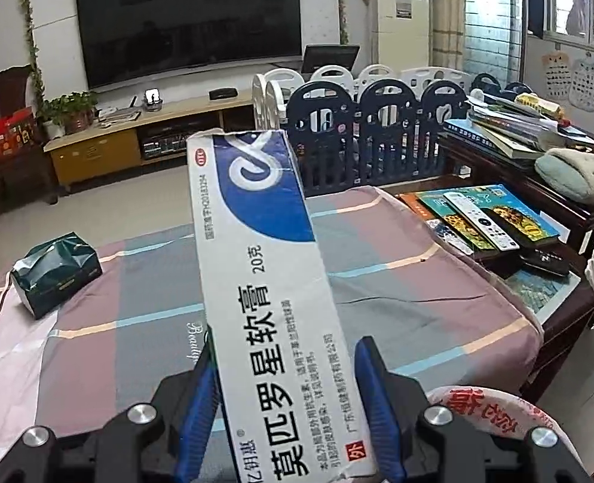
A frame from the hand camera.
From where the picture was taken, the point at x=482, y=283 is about two feet away.
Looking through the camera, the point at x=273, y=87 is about six feet away.
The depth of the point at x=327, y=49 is nine feet.
